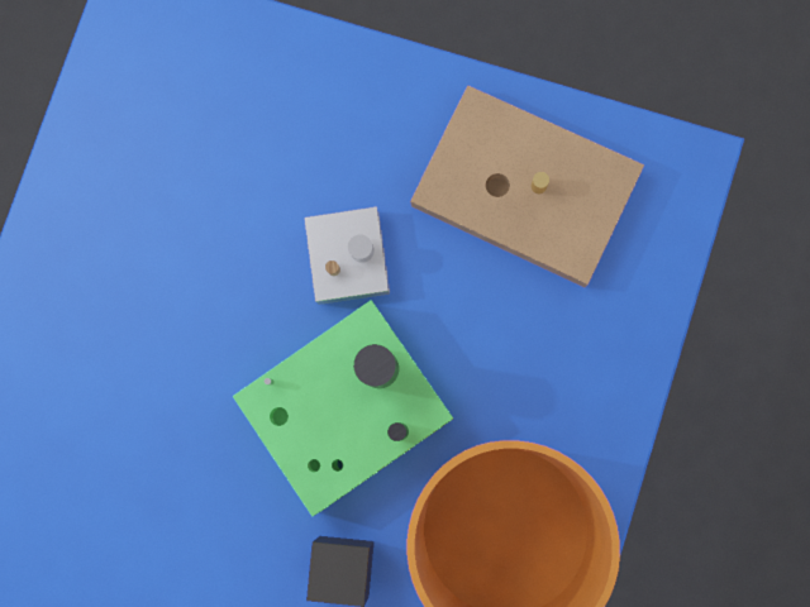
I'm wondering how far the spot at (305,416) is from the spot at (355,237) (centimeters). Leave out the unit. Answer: 13.9
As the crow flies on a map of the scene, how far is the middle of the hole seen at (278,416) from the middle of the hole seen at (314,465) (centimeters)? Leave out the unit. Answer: 4.5
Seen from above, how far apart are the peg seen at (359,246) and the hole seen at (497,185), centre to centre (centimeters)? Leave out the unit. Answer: 11.5
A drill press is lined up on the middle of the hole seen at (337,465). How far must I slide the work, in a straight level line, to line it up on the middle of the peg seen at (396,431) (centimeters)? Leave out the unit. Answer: 5.2
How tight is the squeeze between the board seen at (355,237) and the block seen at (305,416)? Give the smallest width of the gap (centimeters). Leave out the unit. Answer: 0.7
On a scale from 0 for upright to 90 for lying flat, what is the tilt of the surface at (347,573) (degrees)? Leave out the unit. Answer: 90
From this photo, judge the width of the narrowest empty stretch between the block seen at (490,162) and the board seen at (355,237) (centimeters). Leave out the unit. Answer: 2.6
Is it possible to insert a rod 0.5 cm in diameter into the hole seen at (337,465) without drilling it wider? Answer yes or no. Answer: Yes.
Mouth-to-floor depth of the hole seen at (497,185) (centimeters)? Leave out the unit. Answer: 1.7
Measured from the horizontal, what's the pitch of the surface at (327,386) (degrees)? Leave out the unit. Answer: 0
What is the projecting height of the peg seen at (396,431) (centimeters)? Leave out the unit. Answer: 3.7
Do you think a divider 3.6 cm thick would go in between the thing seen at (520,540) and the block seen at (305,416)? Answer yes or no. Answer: No.
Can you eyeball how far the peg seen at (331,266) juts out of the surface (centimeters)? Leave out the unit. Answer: 1.3
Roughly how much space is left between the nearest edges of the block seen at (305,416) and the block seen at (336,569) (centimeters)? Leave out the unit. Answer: 1.7
